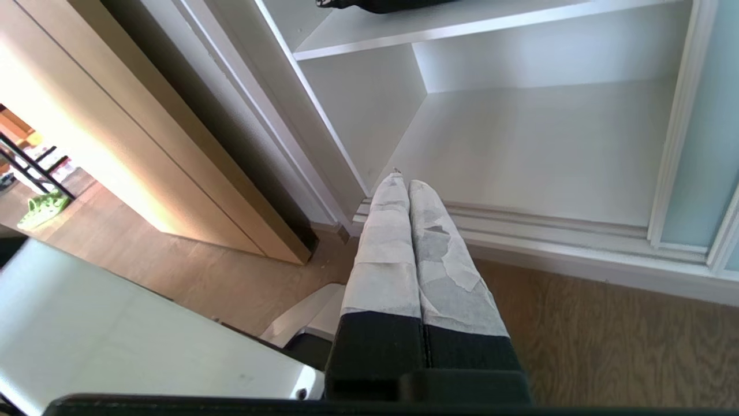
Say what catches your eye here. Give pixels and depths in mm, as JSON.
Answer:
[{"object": "wood floor", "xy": [605, 341], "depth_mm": 714}]

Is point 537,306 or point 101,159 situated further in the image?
point 101,159

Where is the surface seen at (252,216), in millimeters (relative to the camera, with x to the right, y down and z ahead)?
(-308, 19, 972)

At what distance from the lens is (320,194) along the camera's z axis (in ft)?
3.195

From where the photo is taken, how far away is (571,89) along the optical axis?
1002mm

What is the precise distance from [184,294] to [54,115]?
655mm

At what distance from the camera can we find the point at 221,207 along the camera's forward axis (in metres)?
1.016

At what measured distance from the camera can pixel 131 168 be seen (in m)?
1.082

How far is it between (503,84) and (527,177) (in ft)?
1.221

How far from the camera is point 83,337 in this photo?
20.7cm

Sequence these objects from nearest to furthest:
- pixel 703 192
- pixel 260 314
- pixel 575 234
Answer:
1. pixel 703 192
2. pixel 575 234
3. pixel 260 314

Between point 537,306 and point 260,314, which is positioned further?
point 260,314

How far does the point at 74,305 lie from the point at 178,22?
63.0 centimetres

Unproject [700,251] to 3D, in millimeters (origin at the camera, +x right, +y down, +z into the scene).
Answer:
(556, 70, 621)

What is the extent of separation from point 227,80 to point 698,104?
0.759 m

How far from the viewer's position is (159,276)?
141.6 centimetres

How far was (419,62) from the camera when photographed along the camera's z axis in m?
1.160

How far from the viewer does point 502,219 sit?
87.0cm
